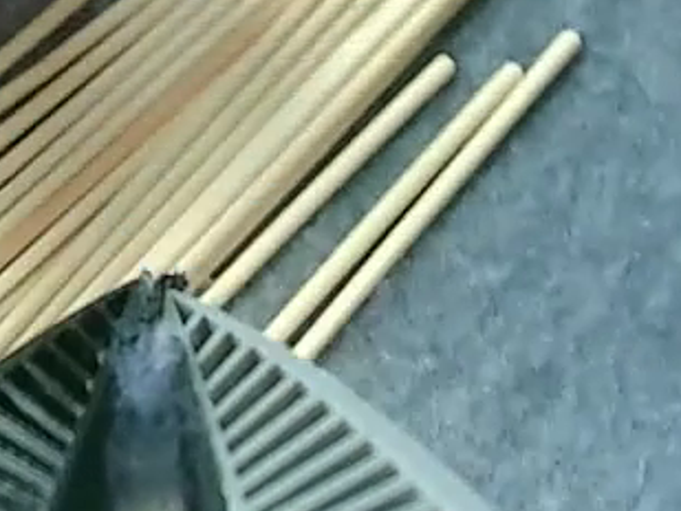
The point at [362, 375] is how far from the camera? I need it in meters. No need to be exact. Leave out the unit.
0.26
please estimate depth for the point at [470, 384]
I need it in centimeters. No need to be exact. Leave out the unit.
26
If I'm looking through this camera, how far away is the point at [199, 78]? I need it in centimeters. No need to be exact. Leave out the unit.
26
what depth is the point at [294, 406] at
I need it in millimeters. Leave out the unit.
107
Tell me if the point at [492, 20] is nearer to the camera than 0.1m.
No.
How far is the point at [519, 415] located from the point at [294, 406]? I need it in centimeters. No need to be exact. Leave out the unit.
16
